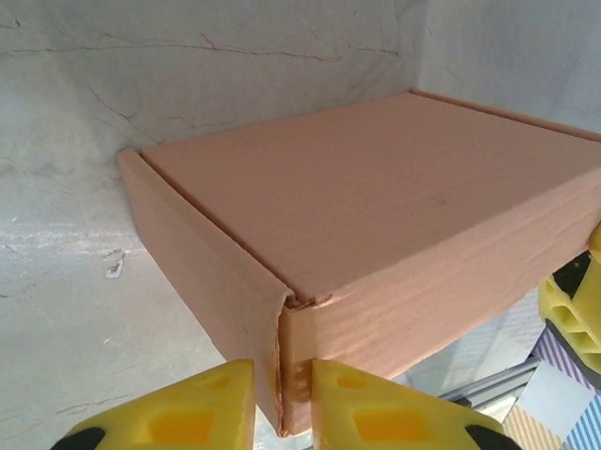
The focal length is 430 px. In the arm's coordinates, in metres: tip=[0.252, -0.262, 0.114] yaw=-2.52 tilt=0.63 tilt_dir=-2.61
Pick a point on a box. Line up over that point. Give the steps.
Box: at (353, 235)
Where the gripper would land: (242, 338)
Gap right in the picture ≈ 0.024 m
Gap up in the picture ≈ 0.026 m
Picture right, in the arm's axes = (cos(yaw), sin(yaw)) = (cos(-2.52), sin(-2.52)) = (-0.813, -0.582)
Picture up, in the arm's axes = (-sin(yaw), cos(yaw)) = (0.582, -0.813)
Move = gap right × picture right + gap up × picture up = 0.024 × (-0.813, -0.582) + 0.026 × (0.582, -0.813) = (-0.004, -0.035) m
New position = tip + move = (0.252, -0.262) + (-0.004, -0.035) = (0.248, -0.297) m
Distance to move = √((-0.004)² + (-0.035)²) = 0.035 m
Lined up to begin with (within 0.02 m)? 0.035 ≥ 0.02, so no
